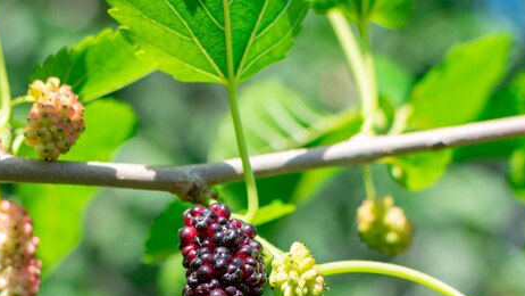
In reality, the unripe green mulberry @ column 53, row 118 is 1.1cm wide.
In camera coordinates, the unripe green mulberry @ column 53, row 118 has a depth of 23.5cm.
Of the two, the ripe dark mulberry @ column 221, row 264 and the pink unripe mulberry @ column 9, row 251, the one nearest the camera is the ripe dark mulberry.
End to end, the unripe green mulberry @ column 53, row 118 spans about 1.6cm.
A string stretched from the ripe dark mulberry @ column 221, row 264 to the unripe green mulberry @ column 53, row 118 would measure 4.7cm.
